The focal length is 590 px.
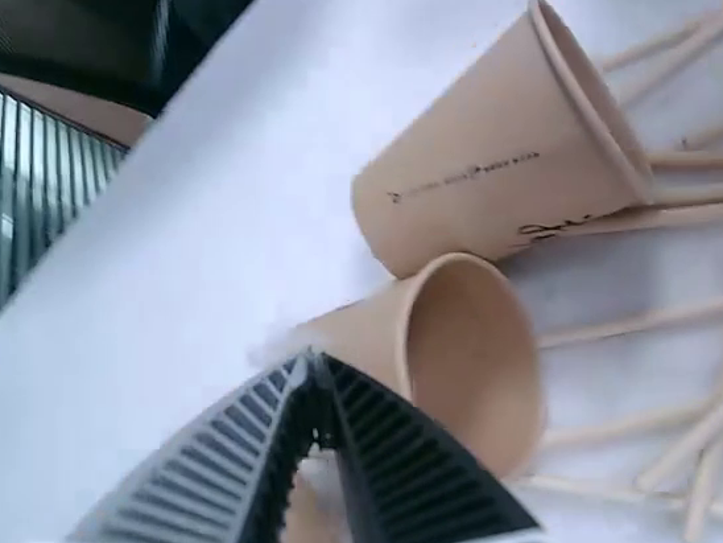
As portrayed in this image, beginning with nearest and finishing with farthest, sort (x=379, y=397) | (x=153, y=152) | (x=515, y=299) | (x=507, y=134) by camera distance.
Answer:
(x=379, y=397), (x=507, y=134), (x=515, y=299), (x=153, y=152)

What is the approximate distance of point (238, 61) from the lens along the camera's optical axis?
1.379 feet

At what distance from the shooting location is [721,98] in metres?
0.204

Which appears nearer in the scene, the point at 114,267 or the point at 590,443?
the point at 590,443

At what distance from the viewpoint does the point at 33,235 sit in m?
0.861

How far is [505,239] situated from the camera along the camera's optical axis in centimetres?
19.2

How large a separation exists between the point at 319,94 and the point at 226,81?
0.110 m

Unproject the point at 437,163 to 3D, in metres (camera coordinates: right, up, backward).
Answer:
(0.024, 0.034, -0.189)

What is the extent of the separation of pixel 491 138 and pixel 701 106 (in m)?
0.088

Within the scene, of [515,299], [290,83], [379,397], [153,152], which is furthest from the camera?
[153,152]

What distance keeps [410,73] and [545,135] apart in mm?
156

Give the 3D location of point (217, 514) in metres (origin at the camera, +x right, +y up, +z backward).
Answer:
(-0.021, -0.035, -0.086)

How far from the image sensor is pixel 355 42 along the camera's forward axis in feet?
1.116

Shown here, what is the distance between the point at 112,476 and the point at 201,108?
0.838 feet

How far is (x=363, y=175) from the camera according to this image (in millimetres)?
222

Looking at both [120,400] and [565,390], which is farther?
[120,400]

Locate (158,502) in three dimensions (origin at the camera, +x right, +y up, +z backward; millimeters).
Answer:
(-30, -34, -88)

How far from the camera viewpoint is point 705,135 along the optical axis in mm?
203

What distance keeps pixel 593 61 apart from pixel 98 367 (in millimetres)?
353

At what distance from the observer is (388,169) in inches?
8.18

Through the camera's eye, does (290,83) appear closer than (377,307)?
No

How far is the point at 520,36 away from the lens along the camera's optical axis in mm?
163

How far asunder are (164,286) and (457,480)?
1.078 ft
